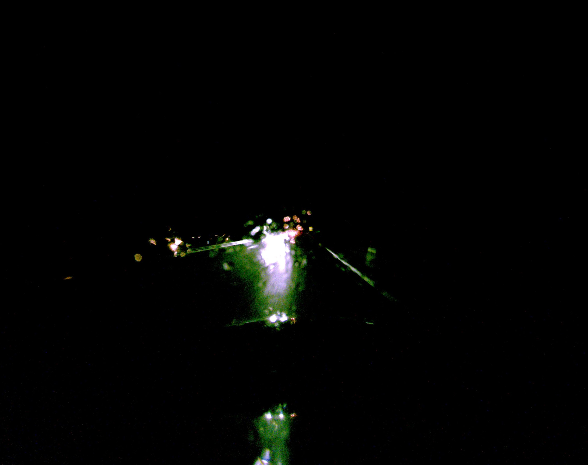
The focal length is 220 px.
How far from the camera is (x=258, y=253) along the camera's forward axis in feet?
52.8

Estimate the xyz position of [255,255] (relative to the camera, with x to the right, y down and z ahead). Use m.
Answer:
(-2.84, 1.60, 14.58)

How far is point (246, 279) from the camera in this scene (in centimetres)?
707

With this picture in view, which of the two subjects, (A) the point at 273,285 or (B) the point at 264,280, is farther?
(B) the point at 264,280

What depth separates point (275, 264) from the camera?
405 inches

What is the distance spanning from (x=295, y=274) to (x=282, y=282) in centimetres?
120

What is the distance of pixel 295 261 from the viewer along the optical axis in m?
11.2

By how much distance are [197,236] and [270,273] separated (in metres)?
5.92

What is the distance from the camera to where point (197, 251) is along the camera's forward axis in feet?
40.0

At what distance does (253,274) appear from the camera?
310 inches

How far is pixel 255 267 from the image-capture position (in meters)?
9.36

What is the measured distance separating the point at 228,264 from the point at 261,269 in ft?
7.86

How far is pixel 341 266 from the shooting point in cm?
943

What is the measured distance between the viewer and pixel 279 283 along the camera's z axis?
6.61 m

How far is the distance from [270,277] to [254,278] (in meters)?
0.53

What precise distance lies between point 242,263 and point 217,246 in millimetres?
5785

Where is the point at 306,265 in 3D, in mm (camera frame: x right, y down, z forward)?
(390, 1505, 9789)

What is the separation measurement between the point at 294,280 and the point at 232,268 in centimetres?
351

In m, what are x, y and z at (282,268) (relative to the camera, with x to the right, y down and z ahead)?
(-0.66, 1.53, 9.25)
